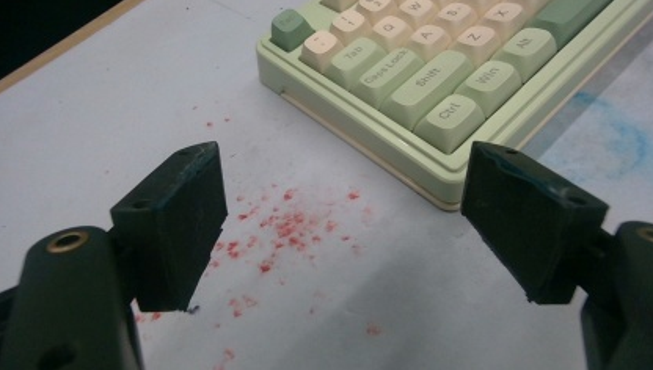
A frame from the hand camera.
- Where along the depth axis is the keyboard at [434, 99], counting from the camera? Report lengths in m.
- I'd estimate 0.138 metres.
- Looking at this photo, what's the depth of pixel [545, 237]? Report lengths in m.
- The camera is 0.074 metres from pixel [545, 237].
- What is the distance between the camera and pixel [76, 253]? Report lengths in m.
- Approximately 0.066 metres.
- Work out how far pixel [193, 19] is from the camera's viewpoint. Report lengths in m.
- About 0.296 metres from the camera.
